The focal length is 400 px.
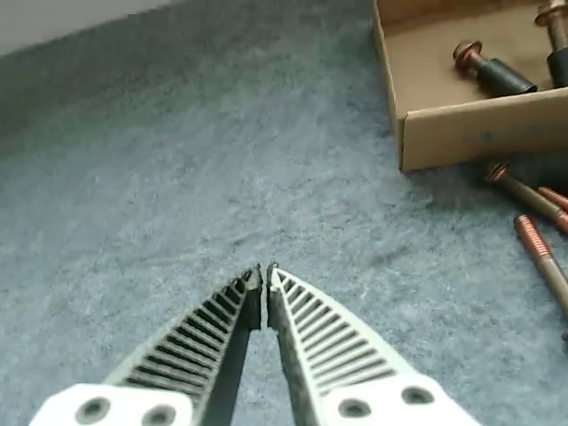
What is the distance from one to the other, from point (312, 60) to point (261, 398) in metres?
0.254

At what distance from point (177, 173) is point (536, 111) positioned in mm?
237

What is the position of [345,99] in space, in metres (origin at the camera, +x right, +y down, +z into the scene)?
(0.047, -0.085, 0.302)

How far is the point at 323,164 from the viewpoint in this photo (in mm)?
279

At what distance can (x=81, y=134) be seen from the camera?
358 millimetres

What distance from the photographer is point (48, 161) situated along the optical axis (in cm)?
35.1

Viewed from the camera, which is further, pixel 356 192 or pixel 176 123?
pixel 176 123

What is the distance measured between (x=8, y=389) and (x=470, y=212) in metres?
0.313

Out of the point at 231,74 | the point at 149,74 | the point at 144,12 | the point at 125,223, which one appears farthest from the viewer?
the point at 144,12

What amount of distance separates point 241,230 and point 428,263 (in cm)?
12.0

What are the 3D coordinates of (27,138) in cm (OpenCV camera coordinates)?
(-23.9, -7.0, 37.4)

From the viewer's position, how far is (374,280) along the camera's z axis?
233 millimetres

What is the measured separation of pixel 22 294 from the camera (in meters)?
0.292

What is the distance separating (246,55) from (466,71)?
0.592 feet

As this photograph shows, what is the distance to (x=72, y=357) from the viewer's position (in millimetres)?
258

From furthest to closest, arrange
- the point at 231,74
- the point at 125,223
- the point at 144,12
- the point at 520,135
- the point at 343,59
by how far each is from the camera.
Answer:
the point at 144,12 > the point at 231,74 > the point at 343,59 > the point at 125,223 > the point at 520,135

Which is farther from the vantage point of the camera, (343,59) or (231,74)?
(231,74)

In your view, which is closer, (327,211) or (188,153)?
(327,211)

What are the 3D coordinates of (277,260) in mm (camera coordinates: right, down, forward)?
(-4, 30, 254)

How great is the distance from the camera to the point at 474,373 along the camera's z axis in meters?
0.199

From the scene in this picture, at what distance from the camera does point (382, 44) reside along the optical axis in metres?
0.264

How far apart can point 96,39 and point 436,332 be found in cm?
42.6

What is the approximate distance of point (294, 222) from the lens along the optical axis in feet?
0.865
